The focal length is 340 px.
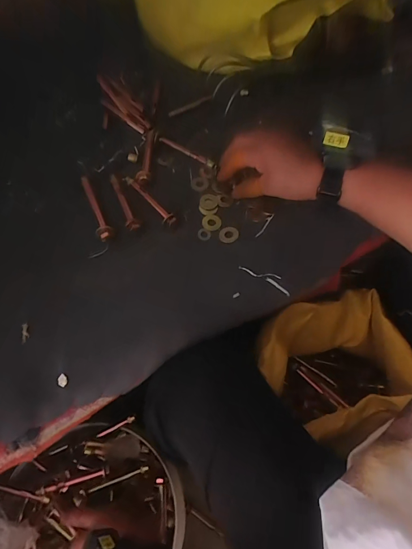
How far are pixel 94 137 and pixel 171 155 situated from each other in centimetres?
12.2

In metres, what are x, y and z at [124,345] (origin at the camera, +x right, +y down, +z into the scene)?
(-0.084, 0.073, 0.346)

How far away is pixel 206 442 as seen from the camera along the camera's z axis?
0.37m

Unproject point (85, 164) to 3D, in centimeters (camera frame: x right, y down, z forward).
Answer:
(-17.0, -15.5, 47.3)

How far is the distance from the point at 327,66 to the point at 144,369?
558 millimetres

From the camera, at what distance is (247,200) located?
0.43m

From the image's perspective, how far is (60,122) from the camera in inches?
20.04

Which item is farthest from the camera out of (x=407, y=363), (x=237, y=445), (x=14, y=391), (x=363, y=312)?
(x=363, y=312)

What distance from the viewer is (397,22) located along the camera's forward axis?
18.89 inches

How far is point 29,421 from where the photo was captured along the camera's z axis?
324 millimetres

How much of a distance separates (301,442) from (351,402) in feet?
0.64

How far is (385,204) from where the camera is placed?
35.2cm

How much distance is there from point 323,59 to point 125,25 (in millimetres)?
373

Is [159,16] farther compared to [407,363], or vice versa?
[159,16]

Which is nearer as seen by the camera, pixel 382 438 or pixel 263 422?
pixel 382 438

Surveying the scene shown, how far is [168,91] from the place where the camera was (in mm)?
645

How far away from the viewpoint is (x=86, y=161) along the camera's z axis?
0.48 metres

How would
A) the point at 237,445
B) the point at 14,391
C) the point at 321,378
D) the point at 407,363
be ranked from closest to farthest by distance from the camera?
the point at 14,391 < the point at 237,445 < the point at 407,363 < the point at 321,378

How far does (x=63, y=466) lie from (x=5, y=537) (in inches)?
3.74

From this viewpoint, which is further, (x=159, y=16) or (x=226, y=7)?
(x=159, y=16)

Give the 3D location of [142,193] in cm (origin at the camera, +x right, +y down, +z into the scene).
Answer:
(-8.3, -10.6, 43.9)

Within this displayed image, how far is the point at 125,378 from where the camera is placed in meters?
0.34

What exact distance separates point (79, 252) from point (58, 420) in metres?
0.19
